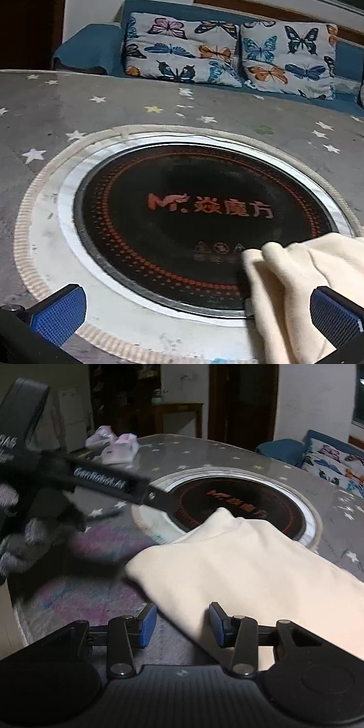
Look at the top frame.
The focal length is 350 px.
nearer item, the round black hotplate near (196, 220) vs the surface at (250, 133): the round black hotplate near (196, 220)
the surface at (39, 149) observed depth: 34.6 centimeters
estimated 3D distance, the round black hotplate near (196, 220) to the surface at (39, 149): 18.3 centimeters
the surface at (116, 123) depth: 42.4 centimeters
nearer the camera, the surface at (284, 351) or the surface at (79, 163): the surface at (284, 351)
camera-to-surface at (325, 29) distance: 186.9 centimeters
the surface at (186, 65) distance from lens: 172.0 centimeters
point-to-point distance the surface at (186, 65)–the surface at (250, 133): 137.0 centimeters
